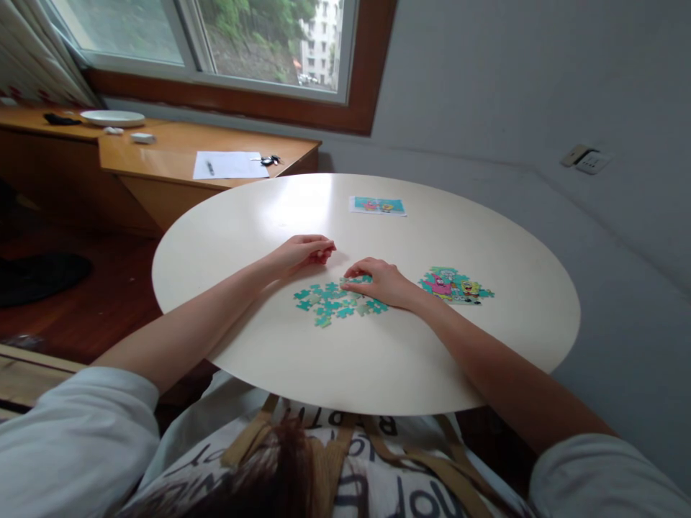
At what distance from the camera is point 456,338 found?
0.257 m

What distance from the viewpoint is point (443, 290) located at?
371 millimetres

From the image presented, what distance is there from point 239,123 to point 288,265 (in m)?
1.258

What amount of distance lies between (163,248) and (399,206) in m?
0.520

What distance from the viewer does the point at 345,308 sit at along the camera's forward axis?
1.077 ft

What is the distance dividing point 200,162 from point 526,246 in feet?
3.285

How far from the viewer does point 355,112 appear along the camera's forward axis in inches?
42.26

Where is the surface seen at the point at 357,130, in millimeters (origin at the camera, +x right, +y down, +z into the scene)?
(62, -842, 1146)

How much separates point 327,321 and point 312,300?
0.154ft

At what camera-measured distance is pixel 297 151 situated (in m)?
0.950

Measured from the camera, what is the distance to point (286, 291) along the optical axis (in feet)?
1.122

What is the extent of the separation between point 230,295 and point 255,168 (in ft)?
2.311

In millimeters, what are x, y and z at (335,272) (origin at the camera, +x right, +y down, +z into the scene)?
(-17, 30, 383)

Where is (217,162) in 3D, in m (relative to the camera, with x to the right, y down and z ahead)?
(-0.419, -0.418, 0.772)

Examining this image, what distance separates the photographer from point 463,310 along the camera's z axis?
343 millimetres

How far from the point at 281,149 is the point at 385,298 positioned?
38.40 inches

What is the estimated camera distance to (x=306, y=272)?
37.5cm

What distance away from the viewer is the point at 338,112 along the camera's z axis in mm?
1070
